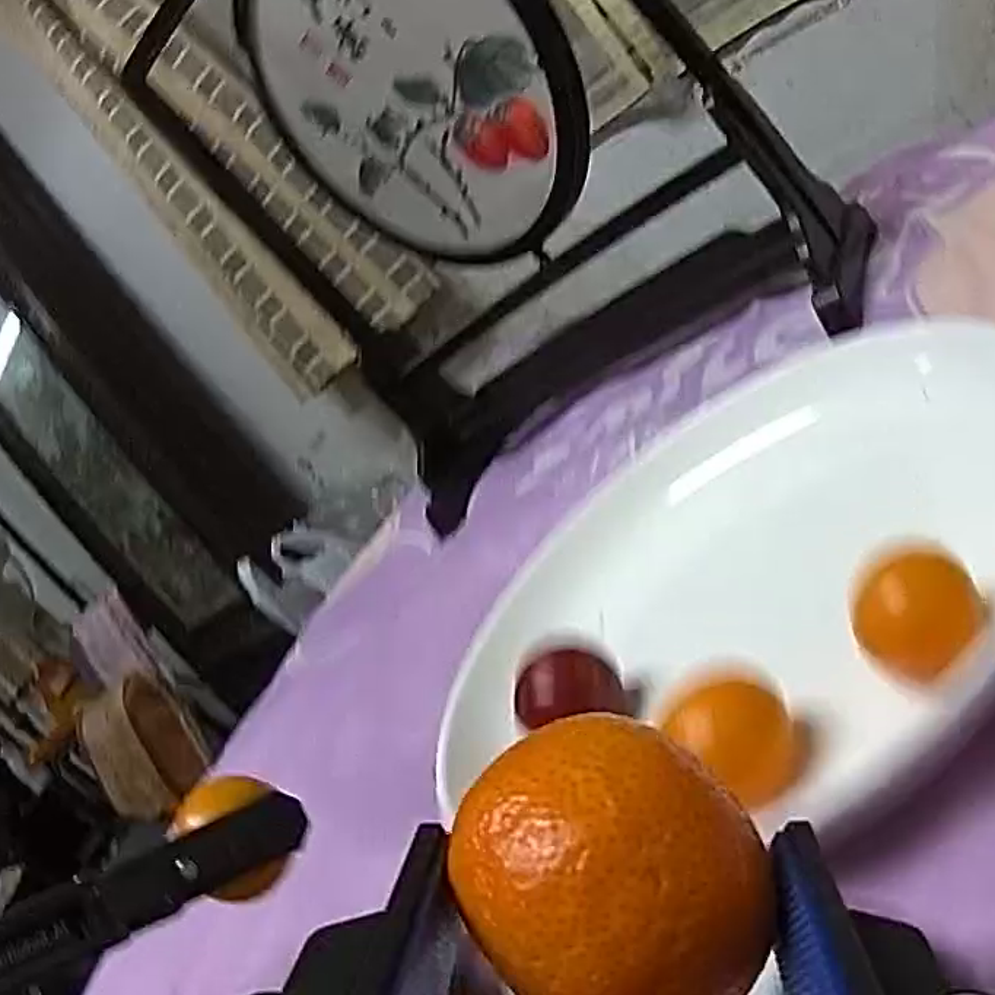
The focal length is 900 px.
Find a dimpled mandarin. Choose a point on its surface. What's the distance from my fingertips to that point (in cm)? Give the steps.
Where the fingertips would meet: pixel (630, 867), depth ≈ 12.9 cm
Dimpled mandarin: pixel (613, 902), depth ≈ 9.8 cm
Forward = object depth − fingertip depth = 9.8 − 12.9 = -3.1 cm
Right of the fingertips ≈ -0.2 cm
Down from the fingertips ≈ -0.5 cm
Distance = √(forward² + right² + down²) = √((-3.1)² + (-0.2)² + (-0.5)²) = 3.1 cm
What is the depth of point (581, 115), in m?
0.43
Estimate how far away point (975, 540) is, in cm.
25.6
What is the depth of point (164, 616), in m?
1.86
